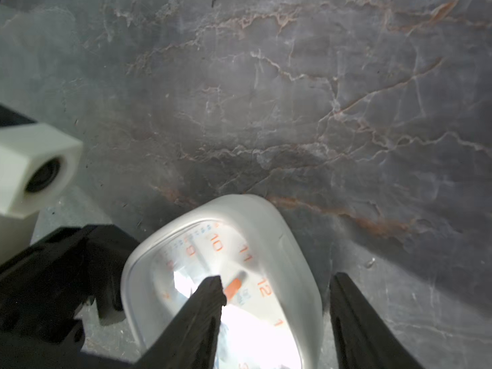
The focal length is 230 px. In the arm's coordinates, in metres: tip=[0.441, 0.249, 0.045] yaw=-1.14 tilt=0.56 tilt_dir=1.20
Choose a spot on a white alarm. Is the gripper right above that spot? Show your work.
White alarm: pixel (232, 239)
Spot straight below the gripper: (304, 254)
Gap right in the picture ≈ -0.028 m
Gap up in the picture ≈ 0.015 m
Picture right, in the arm's axes = (cos(yaw), sin(yaw)) = (cos(-1.14), sin(-1.14)) = (0.418, -0.909)
Picture up, in the arm's axes = (-sin(yaw), cos(yaw)) = (0.909, 0.418)
Move = gap right × picture right + gap up × picture up = -0.028 × (0.418, -0.909) + 0.015 × (0.909, 0.418) = (0.002, 0.032) m
Target = tip + move = (0.441, 0.249) + (0.002, 0.032) = (0.443, 0.281) m
Distance to move = √(0.002² + 0.032²) = 0.032 m
Lined up (within 0.02 m)? 0.032 ≥ 0.02, so no
